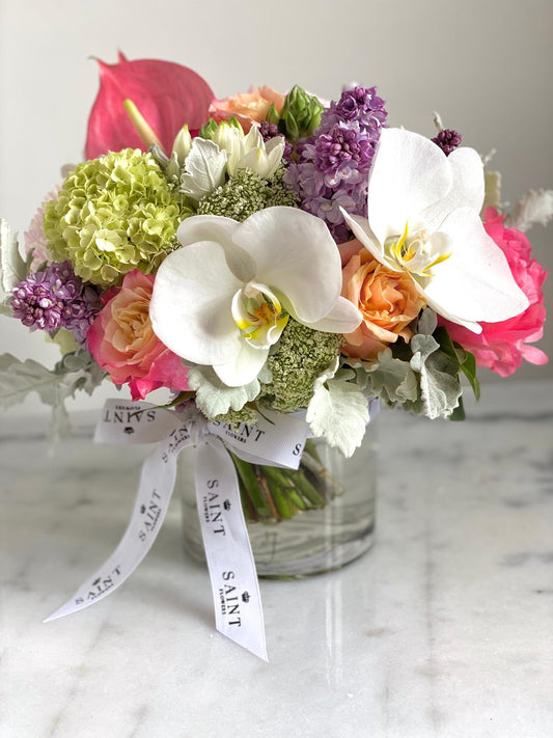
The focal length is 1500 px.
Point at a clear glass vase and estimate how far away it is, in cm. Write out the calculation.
Position in the image: (299, 508)
Opposite edges: (183, 522), (374, 499)
Size in pixels = √((374 - 183)² + (522 - 499)²) = 192 px
Real size ≈ 11.2 cm
Depth = focal length × real size / size in pixels = 1500 × 11.2 / 192 = 87.5 cm
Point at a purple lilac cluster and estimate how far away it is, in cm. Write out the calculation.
Position in the image: (338, 159)
Opposite edges: (320, 217), (363, 88)
Size in pixels = √((363 - 320)² + (217 - 88)²) = 136 px
Real size ≈ 6.7 cm
Depth = focal length × real size / size in pixels = 1500 × 6.7 / 136 = 73.9 cm
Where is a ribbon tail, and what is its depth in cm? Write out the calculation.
Position in the image: (228, 548)
Opposite edges: (208, 436), (251, 652)
Size in pixels = √((251 - 208)² + (652 - 436)²) = 220 px
Real size ≈ 12.1 cm
Depth = focal length × real size / size in pixels = 1500 × 12.1 / 220 = 82.5 cm
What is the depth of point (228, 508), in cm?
82.6
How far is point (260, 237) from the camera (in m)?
0.718
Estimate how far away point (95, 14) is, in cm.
113.7
